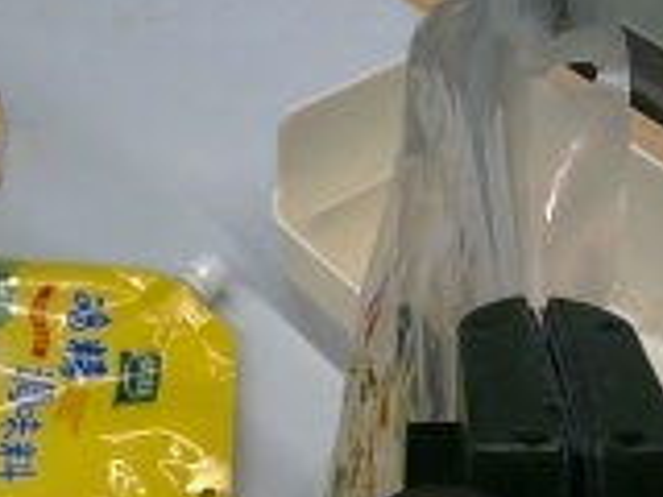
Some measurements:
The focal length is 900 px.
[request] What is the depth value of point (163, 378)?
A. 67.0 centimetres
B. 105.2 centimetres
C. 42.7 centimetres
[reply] C
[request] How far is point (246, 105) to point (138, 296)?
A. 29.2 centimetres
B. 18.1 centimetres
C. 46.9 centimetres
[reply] B
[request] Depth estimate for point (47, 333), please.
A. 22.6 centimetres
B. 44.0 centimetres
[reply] B
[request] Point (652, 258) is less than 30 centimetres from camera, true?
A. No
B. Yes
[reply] A
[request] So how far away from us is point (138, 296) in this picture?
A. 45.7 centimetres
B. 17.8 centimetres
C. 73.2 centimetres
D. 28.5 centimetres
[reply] A
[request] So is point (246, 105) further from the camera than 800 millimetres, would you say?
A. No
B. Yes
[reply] A
